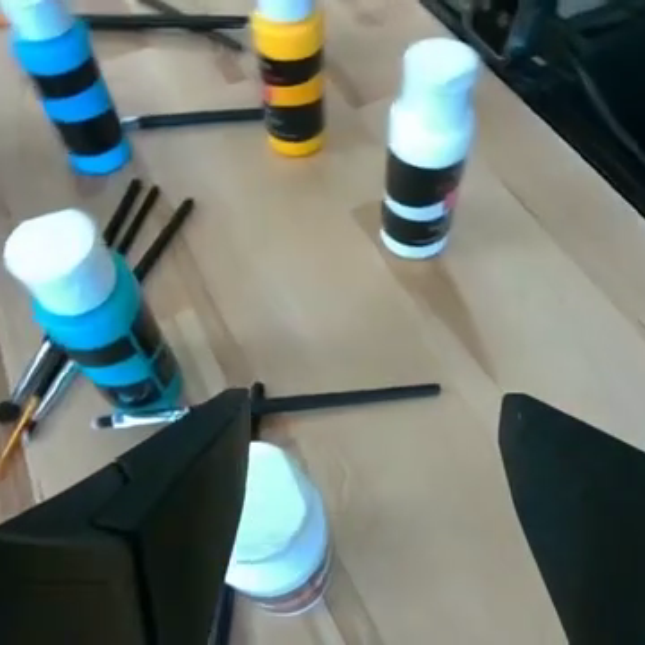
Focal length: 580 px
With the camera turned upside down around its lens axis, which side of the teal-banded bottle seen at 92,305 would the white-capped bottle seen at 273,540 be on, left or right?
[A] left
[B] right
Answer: A
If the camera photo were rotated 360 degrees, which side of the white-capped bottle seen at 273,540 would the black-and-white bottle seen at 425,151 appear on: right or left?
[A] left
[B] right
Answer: B
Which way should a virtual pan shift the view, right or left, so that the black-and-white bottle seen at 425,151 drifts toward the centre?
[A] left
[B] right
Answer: B
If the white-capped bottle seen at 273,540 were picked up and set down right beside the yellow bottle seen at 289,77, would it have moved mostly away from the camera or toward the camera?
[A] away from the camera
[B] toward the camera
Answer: A
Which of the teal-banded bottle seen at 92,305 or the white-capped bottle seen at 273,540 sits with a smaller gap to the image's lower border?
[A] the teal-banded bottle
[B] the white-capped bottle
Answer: B
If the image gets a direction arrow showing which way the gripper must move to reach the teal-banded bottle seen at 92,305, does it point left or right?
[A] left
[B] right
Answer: A
